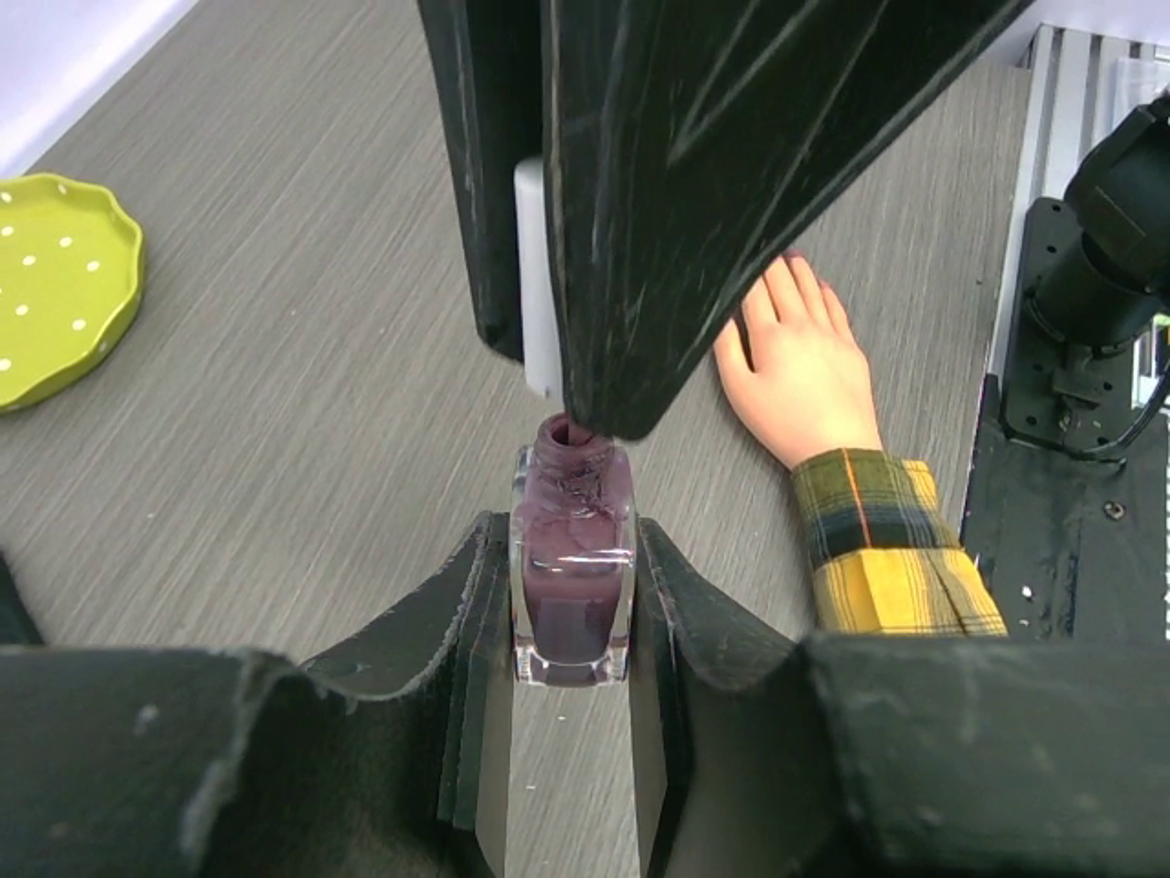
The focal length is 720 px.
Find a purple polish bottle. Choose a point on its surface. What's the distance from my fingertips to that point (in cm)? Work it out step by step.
Where the fingertips would meet: at (570, 531), depth ≈ 14.9 cm
Purple polish bottle: at (574, 538), depth ≈ 11.0 cm
Ahead = object depth - fingertip depth = 11.0 - 14.9 = -3.9 cm
Right of the fingertips ≈ 0.2 cm
Down from the fingertips ≈ -0.4 cm
Total distance = √(ahead² + right² + down²) = √((-3.9)² + 0.2² + (-0.4)²) = 3.9 cm
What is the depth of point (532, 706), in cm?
35.9
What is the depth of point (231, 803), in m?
0.03
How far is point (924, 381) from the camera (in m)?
0.44
